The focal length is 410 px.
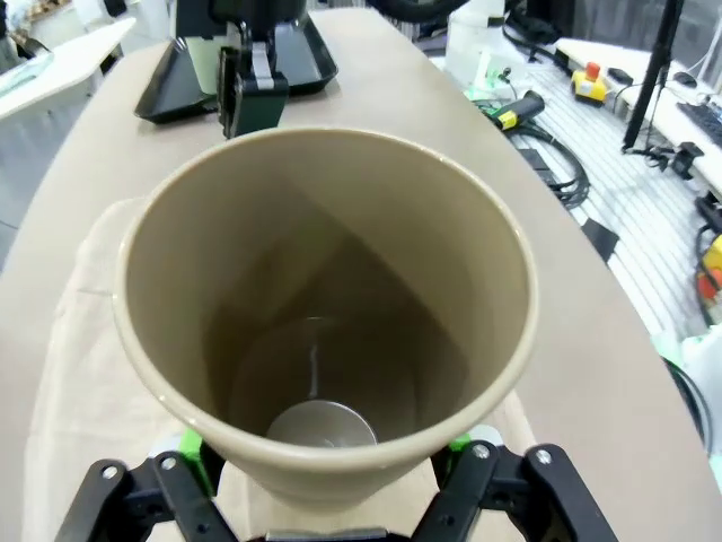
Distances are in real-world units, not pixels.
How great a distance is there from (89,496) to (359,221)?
0.117m

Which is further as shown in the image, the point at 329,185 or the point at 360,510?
the point at 360,510

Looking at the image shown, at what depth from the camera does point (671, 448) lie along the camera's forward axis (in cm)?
21.2

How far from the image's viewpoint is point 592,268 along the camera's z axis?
0.316 meters

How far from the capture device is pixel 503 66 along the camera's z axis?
77.1 centimetres

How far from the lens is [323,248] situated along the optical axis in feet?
0.485

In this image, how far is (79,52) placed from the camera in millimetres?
924

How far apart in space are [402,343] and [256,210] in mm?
77

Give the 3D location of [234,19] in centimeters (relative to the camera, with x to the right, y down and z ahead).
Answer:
(-7.0, -15.2, 20.0)

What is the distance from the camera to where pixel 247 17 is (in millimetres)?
197

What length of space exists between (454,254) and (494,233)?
0.021 m

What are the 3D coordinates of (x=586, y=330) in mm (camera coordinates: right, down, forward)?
(180, 39, 280)

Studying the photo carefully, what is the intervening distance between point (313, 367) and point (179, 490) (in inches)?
4.20

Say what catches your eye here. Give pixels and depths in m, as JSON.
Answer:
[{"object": "cup", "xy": [327, 293], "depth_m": 0.162}]

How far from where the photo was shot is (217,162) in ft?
0.359

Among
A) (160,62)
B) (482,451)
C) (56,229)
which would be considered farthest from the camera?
(160,62)

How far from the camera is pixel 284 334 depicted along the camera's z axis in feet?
0.562

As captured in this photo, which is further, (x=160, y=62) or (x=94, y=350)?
(x=160, y=62)
